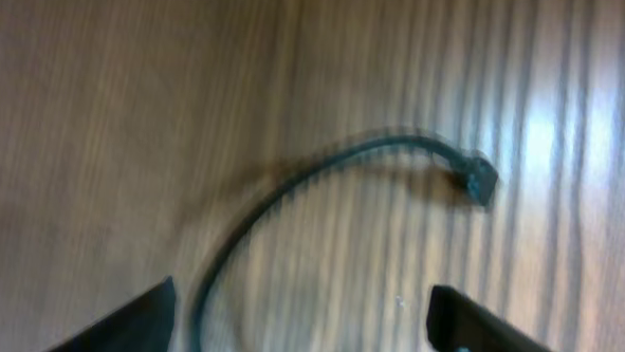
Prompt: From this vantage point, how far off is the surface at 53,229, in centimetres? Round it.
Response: 13 centimetres.

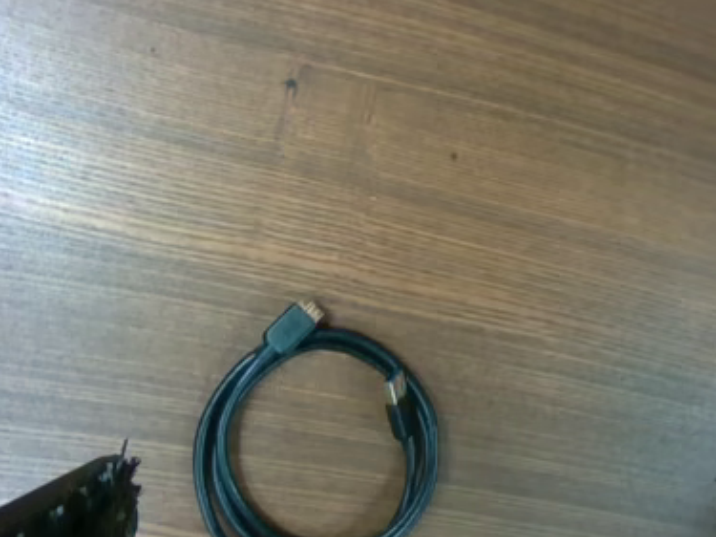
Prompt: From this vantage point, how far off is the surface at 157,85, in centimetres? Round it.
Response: 29 centimetres.

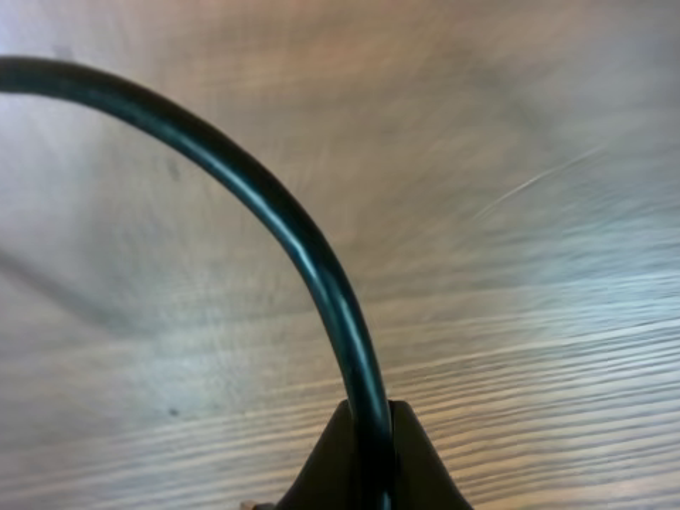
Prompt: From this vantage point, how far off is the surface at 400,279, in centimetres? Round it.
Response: 18 centimetres.

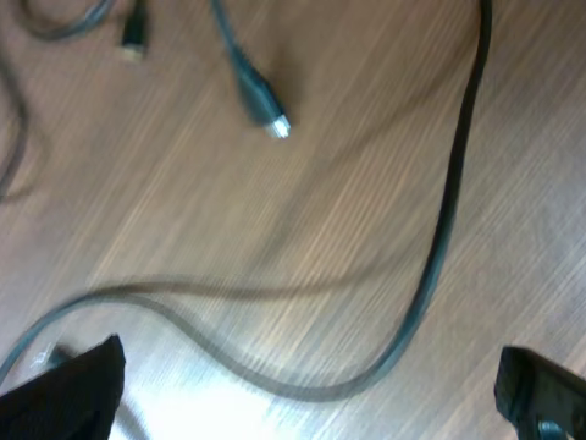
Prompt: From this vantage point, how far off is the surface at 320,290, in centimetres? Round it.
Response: 23 centimetres.

